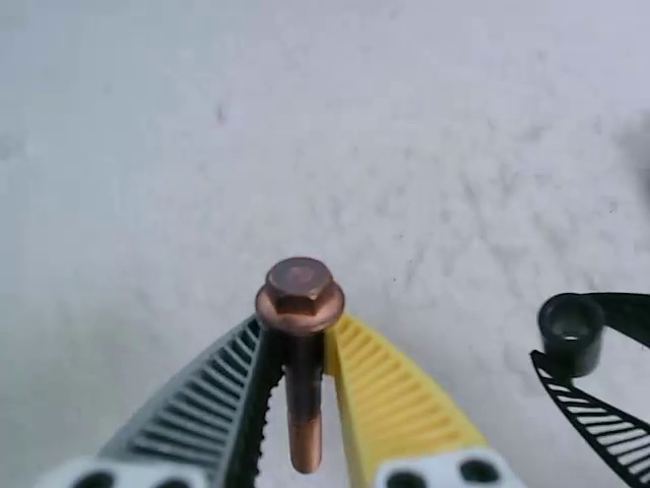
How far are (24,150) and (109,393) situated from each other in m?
0.173

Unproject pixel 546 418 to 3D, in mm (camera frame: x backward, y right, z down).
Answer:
(-240, 115, 90)

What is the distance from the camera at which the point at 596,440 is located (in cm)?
13.5

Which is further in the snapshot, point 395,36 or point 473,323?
point 395,36

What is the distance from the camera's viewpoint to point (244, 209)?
0.938ft

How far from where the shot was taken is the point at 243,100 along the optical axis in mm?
317

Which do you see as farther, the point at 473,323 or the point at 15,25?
the point at 15,25

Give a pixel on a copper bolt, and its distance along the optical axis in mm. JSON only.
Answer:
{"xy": [302, 304], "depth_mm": 102}

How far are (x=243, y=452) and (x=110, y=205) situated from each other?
24.7cm

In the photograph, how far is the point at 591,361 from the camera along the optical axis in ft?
0.470

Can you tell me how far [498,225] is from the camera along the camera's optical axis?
281mm

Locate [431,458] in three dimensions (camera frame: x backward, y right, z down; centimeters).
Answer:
(-7.7, 1.8, 3.6)

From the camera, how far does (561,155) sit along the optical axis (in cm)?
30.0

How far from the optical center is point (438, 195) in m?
0.289

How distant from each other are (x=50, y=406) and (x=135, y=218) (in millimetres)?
113

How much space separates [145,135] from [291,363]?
0.809 feet

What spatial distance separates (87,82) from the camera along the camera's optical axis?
0.323 meters
